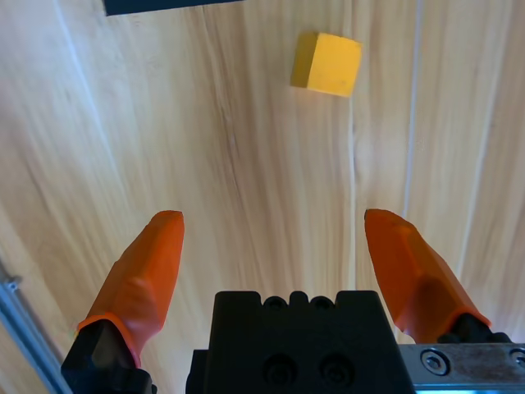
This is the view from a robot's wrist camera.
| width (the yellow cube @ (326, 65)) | 5 centimeters |
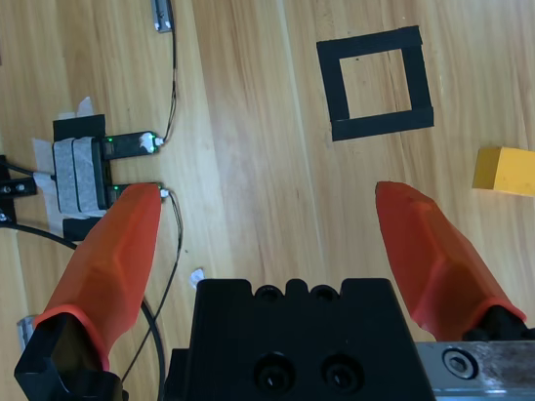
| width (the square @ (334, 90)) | 10 centimeters |
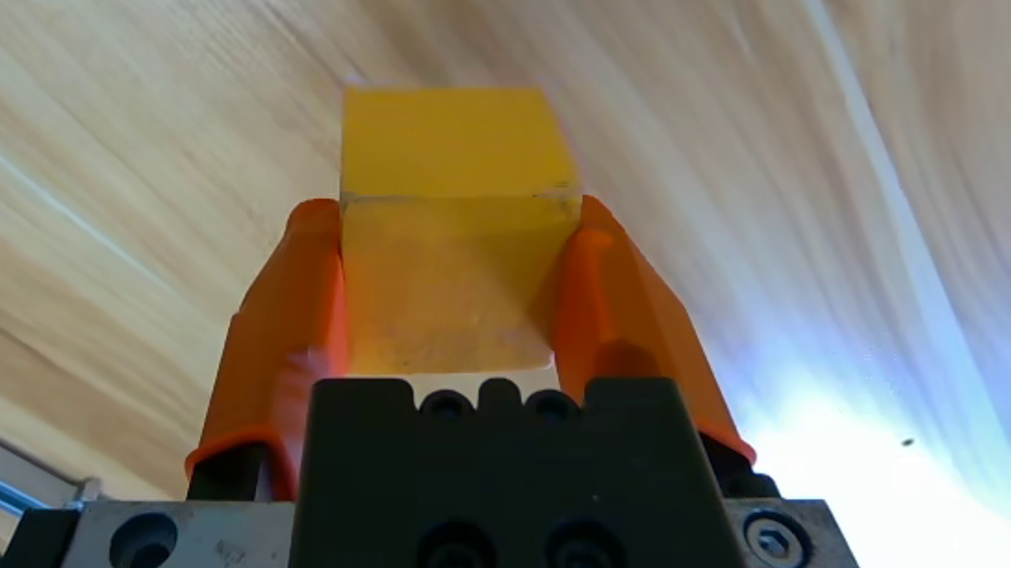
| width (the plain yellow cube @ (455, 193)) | 4 centimeters |
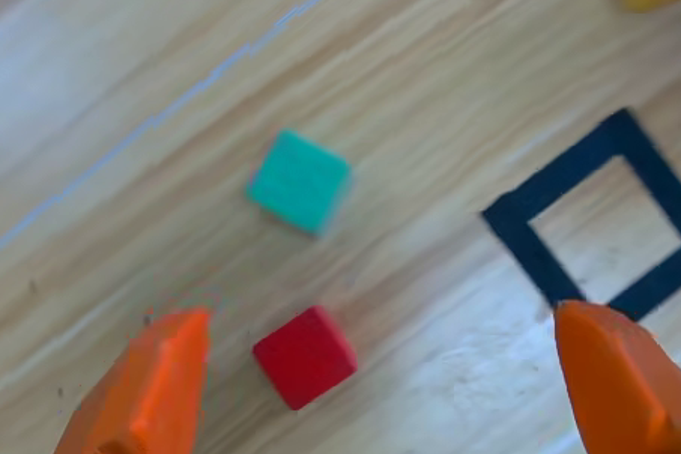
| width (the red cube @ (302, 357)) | 4 centimeters |
